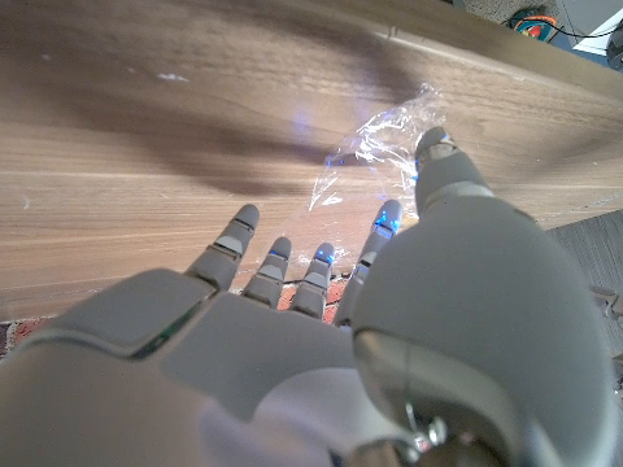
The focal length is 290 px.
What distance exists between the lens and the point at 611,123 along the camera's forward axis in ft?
0.63

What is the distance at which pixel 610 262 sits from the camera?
147.9cm

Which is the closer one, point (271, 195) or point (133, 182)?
point (133, 182)

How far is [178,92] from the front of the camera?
111 mm

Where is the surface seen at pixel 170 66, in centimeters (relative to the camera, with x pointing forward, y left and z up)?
(10.0, 4.6, 5.1)

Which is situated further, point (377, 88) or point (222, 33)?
point (377, 88)

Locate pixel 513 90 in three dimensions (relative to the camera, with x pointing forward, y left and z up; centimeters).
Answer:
(14.0, -10.0, 6.6)

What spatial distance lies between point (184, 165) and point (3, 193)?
0.09m

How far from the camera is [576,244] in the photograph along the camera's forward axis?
5.276 feet

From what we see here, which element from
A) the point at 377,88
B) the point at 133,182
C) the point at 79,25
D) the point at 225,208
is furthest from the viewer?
the point at 225,208

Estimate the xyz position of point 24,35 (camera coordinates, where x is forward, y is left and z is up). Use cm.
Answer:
(8.5, 7.8, 4.9)

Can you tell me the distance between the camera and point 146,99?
11.2 centimetres

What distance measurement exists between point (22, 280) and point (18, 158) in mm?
279

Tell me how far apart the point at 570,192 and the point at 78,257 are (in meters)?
0.57

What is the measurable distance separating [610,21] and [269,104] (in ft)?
5.50

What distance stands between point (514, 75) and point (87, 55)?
0.545 feet

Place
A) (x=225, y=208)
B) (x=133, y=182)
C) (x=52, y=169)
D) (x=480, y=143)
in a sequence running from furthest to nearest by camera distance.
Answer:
(x=225, y=208)
(x=480, y=143)
(x=133, y=182)
(x=52, y=169)

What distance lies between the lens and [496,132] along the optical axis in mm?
178

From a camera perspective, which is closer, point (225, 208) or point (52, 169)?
point (52, 169)

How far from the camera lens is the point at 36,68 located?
0.09 metres

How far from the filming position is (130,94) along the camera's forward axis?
108mm

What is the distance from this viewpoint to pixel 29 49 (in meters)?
0.09

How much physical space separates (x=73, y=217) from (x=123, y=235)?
0.155 feet
